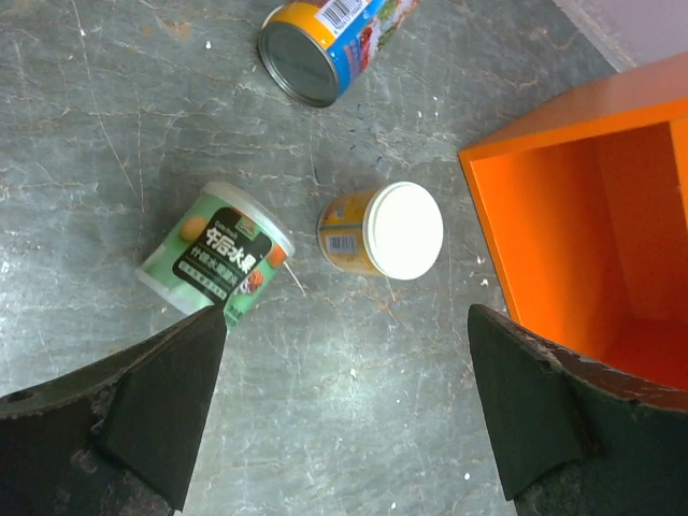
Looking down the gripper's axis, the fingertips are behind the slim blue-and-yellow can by 180 mm.
